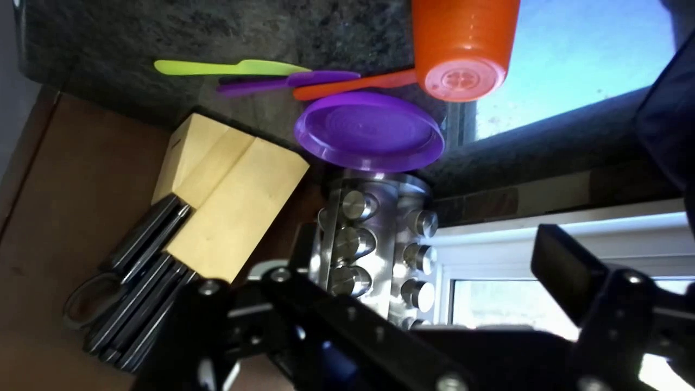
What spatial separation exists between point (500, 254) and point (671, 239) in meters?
0.233

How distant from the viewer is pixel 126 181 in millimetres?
572

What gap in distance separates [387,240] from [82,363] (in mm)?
435

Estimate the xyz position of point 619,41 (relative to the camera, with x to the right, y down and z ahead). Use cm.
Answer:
(21.8, -12.6, 32.3)

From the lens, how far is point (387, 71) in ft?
1.311

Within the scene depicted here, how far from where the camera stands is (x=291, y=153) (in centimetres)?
60.9

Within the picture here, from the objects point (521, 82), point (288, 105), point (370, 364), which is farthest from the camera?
point (288, 105)

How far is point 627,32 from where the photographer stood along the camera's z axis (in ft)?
1.028

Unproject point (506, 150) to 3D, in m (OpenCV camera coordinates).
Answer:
(0.206, -0.061, 0.525)

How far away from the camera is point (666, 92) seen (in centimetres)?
36.3

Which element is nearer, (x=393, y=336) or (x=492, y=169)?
(x=393, y=336)

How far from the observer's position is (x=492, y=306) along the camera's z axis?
0.699 metres

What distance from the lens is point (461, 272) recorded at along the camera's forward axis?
72.3cm

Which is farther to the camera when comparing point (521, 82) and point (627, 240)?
point (627, 240)

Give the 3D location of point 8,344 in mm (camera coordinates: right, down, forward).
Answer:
(-403, 174, 471)

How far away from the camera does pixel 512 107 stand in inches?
16.98

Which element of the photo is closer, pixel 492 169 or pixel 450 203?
pixel 492 169

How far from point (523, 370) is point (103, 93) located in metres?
0.598

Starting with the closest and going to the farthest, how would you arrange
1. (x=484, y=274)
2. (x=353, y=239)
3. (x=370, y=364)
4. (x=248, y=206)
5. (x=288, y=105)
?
1. (x=370, y=364)
2. (x=288, y=105)
3. (x=248, y=206)
4. (x=353, y=239)
5. (x=484, y=274)

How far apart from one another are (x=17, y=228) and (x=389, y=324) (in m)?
0.586

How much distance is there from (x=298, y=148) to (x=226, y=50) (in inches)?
8.92

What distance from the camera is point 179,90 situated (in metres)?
0.492

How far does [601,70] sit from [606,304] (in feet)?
1.110
